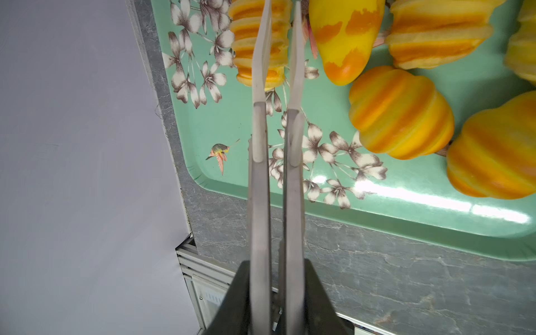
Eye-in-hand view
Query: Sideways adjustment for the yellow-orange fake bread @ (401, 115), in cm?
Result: 10.4 cm right
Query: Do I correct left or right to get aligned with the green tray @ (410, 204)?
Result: right
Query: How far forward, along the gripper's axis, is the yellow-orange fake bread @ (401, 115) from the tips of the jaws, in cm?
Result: around 8.7 cm
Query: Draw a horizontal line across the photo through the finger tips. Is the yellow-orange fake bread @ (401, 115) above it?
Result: yes
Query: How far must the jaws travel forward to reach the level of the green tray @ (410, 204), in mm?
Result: around 108 mm
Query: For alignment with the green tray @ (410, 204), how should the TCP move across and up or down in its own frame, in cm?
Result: 15.9 cm right, then 4.4 cm down
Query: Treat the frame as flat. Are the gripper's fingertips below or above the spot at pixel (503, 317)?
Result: above
